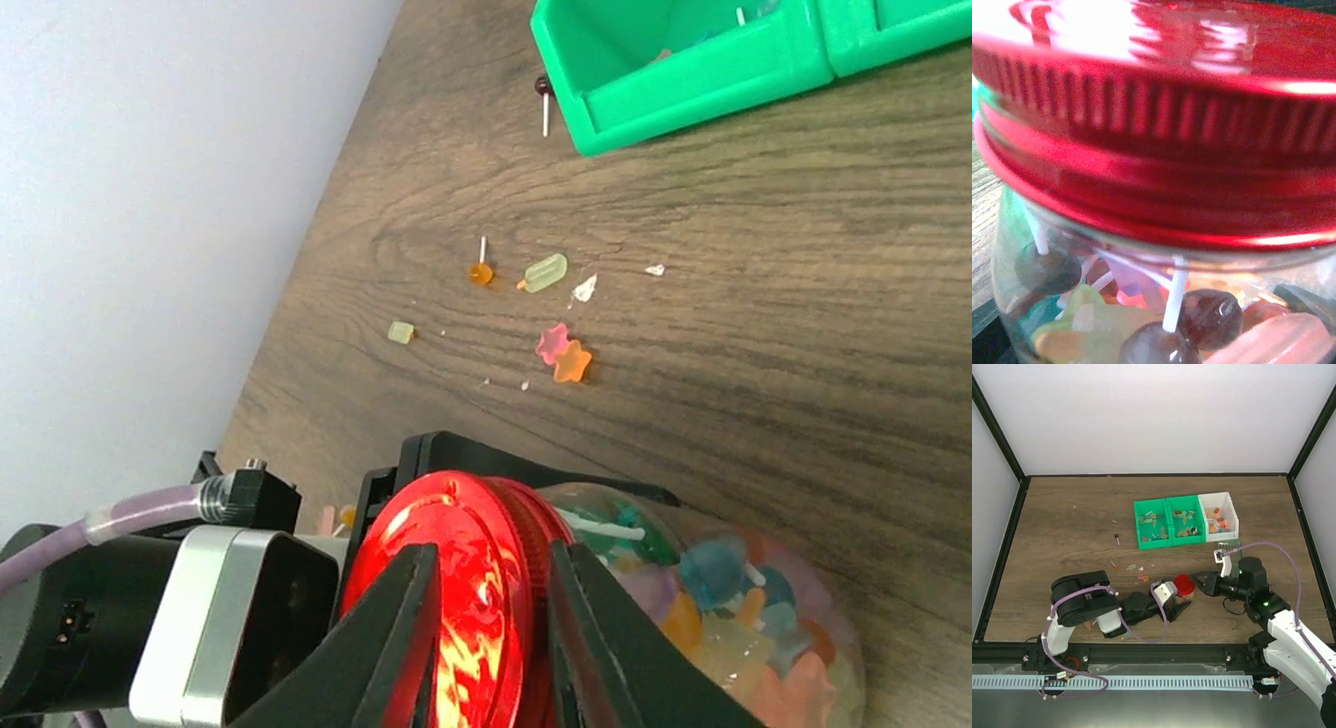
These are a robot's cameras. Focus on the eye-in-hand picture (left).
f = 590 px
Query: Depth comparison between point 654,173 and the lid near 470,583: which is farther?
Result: Point 654,173
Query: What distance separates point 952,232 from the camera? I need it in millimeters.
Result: About 184 millimeters
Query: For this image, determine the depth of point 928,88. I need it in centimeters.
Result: About 20.5 centimeters
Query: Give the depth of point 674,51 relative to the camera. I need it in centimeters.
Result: About 30.8 centimeters
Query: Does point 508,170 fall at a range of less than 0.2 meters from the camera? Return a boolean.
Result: False
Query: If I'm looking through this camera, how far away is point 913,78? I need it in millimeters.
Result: About 210 millimeters
